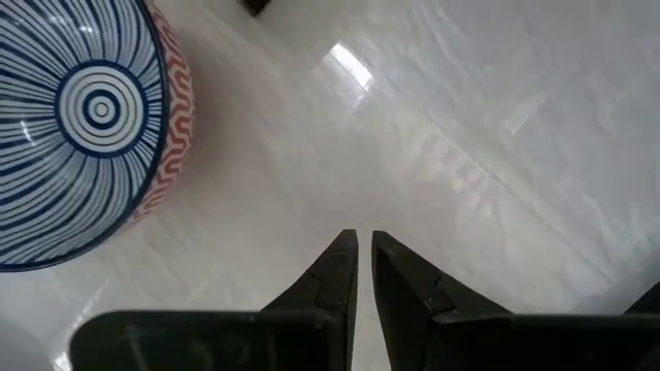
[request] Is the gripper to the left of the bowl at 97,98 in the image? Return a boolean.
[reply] false
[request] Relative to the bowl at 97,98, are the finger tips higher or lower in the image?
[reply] lower
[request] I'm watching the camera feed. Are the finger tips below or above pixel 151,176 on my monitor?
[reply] below
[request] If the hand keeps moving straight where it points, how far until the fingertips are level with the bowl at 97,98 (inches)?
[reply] roughly 2.8 in
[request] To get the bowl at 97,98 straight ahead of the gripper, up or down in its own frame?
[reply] up
